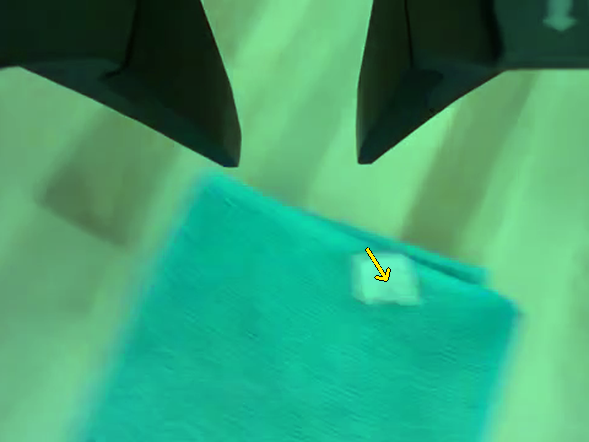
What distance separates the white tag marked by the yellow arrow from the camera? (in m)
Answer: Looks like 0.166 metres.
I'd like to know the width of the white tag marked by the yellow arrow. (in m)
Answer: It's about 0.028 metres across.
